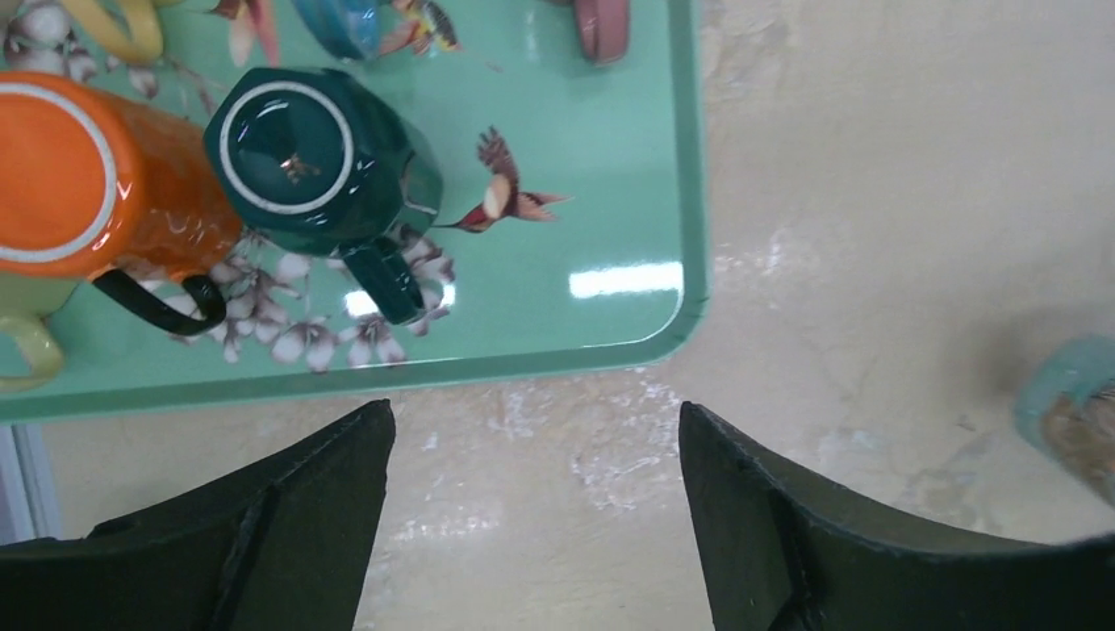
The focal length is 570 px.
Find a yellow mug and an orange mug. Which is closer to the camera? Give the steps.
Yellow mug: pixel (133, 45), depth ≈ 27.1 cm
Orange mug: pixel (117, 216), depth ≈ 22.7 cm
Compare the depths: 22.7 < 27.1
Answer: orange mug
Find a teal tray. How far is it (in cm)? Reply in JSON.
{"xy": [571, 295], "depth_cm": 33.1}
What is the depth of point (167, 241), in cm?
25.7
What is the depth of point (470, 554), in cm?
34.6
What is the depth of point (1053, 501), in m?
0.38
